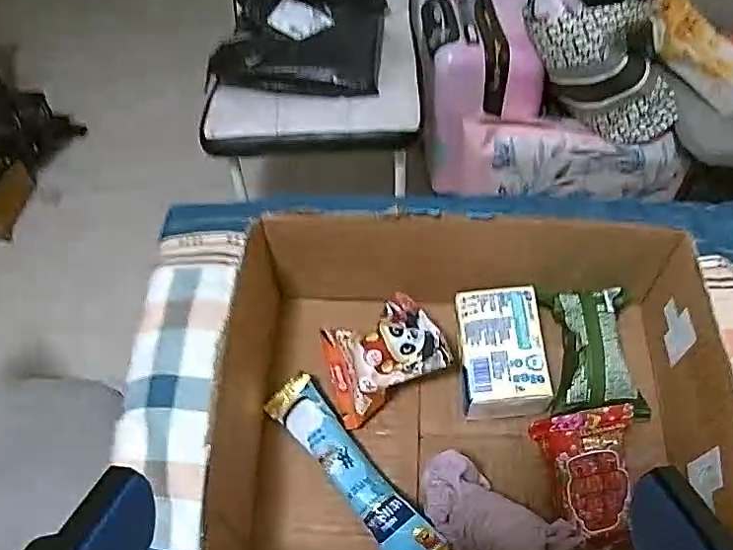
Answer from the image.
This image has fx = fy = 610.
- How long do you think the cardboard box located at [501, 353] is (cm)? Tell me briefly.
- Tip to tip, the cardboard box located at [501, 353] measures about 9.7 cm.
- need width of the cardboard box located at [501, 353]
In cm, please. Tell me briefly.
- The physical width of the cardboard box located at [501, 353] comes out to 6.3 cm.
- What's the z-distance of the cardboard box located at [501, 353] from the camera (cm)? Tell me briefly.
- The camera sees the cardboard box located at [501, 353] at a depth of 43.6 cm.
